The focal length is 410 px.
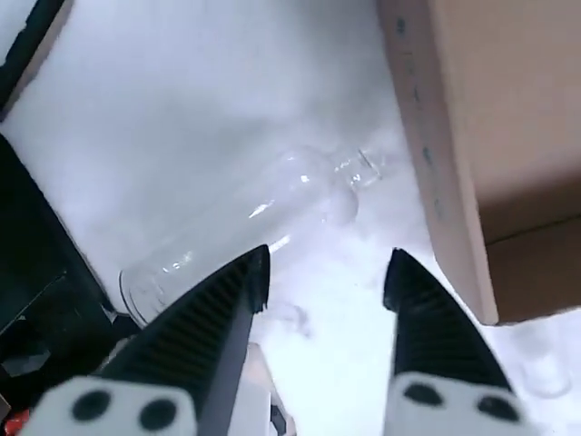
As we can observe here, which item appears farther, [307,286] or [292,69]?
[307,286]

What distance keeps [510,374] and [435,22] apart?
193 millimetres

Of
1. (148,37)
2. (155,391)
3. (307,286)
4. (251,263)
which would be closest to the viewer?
(155,391)

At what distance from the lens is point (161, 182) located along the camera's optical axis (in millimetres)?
174

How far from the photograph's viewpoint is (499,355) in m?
0.215

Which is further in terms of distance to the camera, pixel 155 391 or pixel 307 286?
pixel 307 286

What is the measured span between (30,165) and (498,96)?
0.632 feet

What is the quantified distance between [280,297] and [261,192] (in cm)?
5.4

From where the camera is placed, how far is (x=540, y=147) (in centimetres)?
17.3

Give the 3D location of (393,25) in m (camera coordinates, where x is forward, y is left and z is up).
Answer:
(0.140, -0.032, 0.065)

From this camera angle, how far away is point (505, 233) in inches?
7.34

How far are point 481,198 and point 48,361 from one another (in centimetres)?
21.3

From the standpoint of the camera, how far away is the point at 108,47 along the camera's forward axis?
15.4cm

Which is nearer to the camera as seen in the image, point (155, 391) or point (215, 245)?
point (155, 391)

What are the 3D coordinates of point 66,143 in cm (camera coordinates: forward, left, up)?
(16.6, 9.4, 3.0)

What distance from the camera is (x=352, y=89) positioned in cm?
16.4

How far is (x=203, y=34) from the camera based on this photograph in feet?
0.505

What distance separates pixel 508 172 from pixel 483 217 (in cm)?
2.2

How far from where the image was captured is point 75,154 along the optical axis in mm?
168

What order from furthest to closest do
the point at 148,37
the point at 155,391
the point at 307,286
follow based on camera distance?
the point at 307,286, the point at 148,37, the point at 155,391

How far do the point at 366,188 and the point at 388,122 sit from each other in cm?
3.0

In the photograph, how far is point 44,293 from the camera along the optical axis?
178 mm

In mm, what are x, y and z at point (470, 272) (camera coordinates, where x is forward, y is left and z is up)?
(135, -56, -18)
